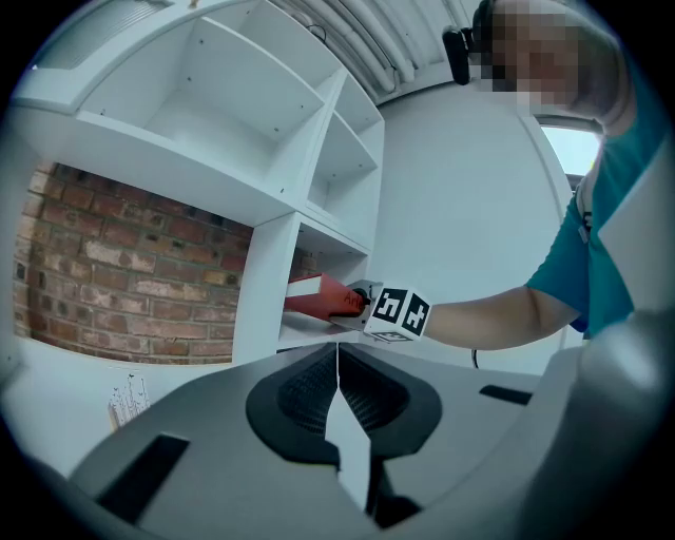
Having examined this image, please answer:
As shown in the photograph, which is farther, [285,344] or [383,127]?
[383,127]

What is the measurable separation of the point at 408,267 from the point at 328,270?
40.7 cm

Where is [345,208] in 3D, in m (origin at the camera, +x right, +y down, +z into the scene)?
(0.034, -0.227, 0.590)

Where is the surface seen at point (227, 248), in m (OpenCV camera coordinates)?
(-0.345, -0.060, 0.446)

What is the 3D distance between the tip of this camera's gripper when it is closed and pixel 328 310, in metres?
0.22

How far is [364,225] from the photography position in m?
0.52

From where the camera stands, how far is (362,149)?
0.45 meters

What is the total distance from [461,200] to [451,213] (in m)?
0.08

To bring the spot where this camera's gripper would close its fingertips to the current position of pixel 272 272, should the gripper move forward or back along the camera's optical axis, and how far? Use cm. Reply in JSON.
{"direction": "forward", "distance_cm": 19.3}

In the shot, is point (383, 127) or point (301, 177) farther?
point (383, 127)

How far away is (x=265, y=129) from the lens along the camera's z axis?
0.40m

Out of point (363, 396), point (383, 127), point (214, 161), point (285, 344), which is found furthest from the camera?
point (383, 127)

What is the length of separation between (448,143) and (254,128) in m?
0.98

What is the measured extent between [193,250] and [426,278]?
0.88 meters

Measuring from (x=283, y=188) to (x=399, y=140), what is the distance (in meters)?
1.06

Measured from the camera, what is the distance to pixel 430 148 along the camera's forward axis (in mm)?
735

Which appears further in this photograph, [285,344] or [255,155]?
[255,155]

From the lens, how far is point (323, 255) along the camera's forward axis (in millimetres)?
617

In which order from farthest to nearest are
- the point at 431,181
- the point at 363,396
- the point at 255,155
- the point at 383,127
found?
the point at 431,181
the point at 383,127
the point at 255,155
the point at 363,396

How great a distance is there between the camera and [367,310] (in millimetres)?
298

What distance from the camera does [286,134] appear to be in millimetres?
414

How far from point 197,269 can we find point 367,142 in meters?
0.80

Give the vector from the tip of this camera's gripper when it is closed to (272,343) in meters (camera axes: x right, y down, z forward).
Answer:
(-0.127, 0.088, 0.160)

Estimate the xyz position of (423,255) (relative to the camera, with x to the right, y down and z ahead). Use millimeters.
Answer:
(408, -55, 694)

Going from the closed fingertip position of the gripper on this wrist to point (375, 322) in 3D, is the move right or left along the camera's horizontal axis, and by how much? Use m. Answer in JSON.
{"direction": "right", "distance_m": 0.052}

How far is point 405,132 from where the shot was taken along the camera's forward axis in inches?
34.10

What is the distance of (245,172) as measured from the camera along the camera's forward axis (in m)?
0.41
